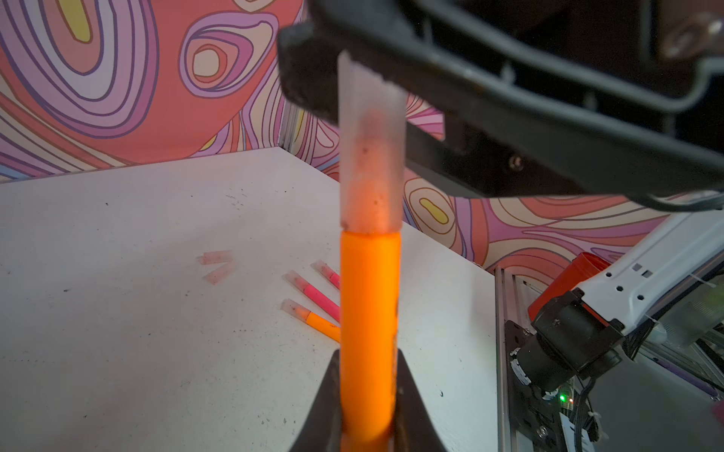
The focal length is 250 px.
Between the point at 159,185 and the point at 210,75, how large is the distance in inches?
10.31

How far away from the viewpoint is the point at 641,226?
0.528m

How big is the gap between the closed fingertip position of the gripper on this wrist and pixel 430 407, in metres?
0.280

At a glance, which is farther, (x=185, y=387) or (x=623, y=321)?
(x=623, y=321)

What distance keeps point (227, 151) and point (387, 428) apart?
2.450 feet

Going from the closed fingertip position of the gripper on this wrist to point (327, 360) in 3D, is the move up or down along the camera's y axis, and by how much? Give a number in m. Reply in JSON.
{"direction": "down", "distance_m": 0.107}

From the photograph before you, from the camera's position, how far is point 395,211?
61 mm

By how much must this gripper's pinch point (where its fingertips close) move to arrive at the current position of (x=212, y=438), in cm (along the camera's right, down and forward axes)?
(-13.1, 12.5, 12.5)

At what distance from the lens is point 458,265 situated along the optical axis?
0.599m

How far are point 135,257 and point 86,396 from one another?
0.159 metres

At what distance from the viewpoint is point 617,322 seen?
0.301 meters

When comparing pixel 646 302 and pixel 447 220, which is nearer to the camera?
pixel 646 302

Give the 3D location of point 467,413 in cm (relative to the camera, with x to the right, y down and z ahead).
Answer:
(12.9, 22.6, 32.0)

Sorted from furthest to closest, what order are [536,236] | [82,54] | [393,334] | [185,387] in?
[536,236] > [82,54] > [185,387] > [393,334]

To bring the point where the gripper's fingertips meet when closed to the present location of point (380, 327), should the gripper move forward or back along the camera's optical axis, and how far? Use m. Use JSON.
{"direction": "back", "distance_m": 0.031}

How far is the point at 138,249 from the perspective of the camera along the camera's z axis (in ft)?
1.104

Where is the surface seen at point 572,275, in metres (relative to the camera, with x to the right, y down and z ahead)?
(0.390, 0.095, 0.474)

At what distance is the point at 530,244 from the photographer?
0.626 m

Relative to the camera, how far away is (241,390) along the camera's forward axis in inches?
9.98

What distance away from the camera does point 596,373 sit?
0.314 meters

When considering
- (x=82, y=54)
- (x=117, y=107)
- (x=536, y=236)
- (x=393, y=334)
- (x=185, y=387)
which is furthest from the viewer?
(x=536, y=236)

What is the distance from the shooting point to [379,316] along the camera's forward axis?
0.205 ft

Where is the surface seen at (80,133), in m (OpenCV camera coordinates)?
(-0.470, -0.136, 0.418)

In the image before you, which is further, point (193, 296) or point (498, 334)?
point (498, 334)

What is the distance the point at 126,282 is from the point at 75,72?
0.334 m

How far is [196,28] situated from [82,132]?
0.876ft

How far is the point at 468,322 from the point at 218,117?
695 millimetres
